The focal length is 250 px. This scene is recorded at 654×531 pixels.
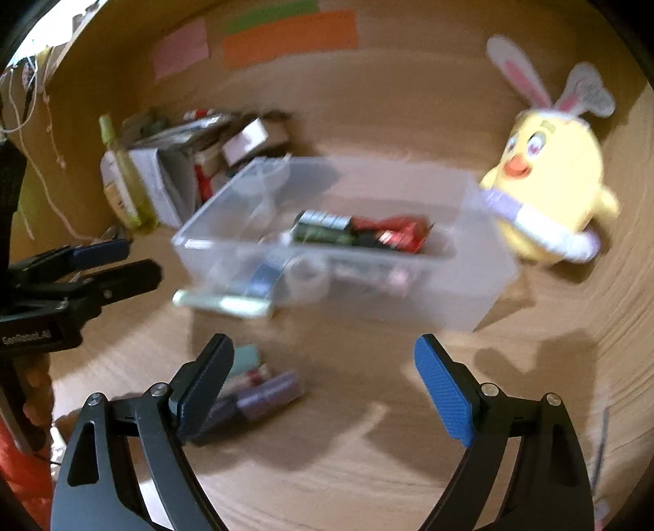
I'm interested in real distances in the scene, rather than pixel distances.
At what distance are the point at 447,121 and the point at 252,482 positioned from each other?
1.396 ft

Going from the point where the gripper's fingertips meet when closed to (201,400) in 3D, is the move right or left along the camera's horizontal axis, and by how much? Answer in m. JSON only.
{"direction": "left", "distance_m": 0.043}

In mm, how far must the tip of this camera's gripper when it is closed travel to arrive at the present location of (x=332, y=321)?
77

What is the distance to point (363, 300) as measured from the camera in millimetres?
183

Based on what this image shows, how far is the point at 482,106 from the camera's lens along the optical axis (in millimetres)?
227

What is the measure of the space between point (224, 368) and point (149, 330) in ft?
0.58

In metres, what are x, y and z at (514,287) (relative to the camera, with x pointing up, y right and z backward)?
(-0.016, 0.198, -0.206)

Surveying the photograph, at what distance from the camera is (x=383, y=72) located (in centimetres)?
24.5

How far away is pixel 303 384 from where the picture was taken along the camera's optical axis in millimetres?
168

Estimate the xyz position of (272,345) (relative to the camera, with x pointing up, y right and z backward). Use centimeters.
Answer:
(-6.0, -4.1, -19.4)

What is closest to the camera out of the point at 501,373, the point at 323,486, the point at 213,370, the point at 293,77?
the point at 213,370

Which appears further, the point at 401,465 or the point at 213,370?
the point at 401,465

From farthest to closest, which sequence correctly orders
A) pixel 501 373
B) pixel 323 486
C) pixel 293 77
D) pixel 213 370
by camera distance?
pixel 293 77 → pixel 501 373 → pixel 323 486 → pixel 213 370

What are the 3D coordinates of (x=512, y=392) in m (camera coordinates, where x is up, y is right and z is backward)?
(-0.093, 0.146, -0.135)

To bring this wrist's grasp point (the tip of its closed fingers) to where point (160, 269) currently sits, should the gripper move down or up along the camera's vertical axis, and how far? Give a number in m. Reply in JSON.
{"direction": "up", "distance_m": 0.038}

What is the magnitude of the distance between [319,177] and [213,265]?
0.531ft

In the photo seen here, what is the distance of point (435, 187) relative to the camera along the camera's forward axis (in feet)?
0.84

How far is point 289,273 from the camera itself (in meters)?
0.18

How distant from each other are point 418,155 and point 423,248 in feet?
0.51

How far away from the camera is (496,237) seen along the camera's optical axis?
0.517 feet

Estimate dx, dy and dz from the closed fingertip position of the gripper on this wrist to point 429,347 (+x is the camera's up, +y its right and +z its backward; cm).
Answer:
(0.4, 4.4, 3.3)

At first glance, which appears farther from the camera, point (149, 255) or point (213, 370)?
point (149, 255)

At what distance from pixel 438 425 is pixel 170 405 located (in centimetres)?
15.9

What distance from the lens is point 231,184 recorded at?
0.793 ft

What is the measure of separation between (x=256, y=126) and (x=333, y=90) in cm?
11.8

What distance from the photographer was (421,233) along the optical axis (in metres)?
0.21

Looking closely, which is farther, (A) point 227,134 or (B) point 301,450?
(A) point 227,134
